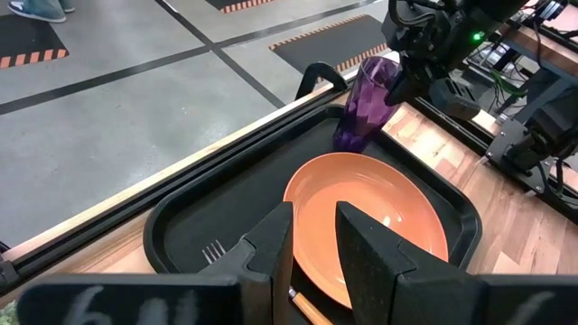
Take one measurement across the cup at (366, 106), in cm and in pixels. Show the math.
Physical size ~ 7.8 cm
Opposite edges: (347, 98), (391, 116)
Size in pixels = sqrt((391 - 347)**2 + (116 - 98)**2) = 48 px
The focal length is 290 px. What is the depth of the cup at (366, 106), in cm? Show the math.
Distance from the camera = focal length * physical size / size in pixels = 290 * 7.8 / 48 = 47.1 cm
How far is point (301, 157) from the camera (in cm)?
51.1
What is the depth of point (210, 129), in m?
1.665
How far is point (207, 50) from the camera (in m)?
2.137
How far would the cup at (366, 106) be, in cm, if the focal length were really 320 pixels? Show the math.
Distance from the camera = focal length * physical size / size in pixels = 320 * 7.8 / 48 = 52.0 cm
